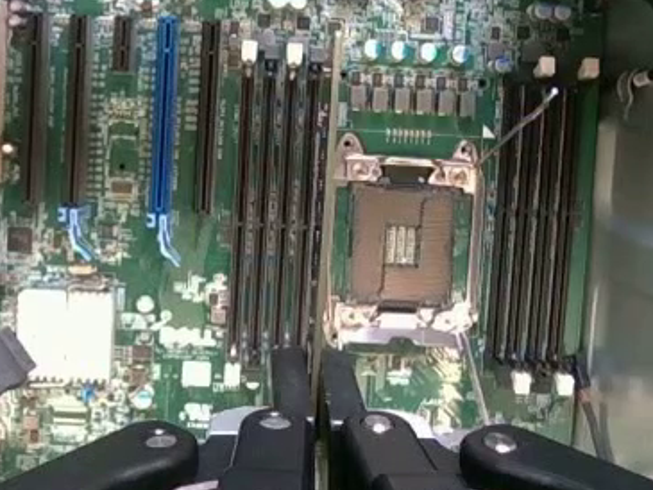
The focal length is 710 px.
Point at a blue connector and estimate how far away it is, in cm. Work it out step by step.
Location: (167, 24)
Edges: (162, 16), (164, 258)
Apparent span = sqrt((164 - 162)^2 + (258 - 16)^2) = 242 px
Actual span ≈ 11.1 cm
Depth = focal length * actual span / apparent span = 710 * 11.1 / 242 = 32.6 cm
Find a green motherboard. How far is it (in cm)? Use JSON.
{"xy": [222, 154], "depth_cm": 33.5}
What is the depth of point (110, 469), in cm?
9.3
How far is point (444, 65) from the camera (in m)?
0.333
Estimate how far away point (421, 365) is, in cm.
33.9
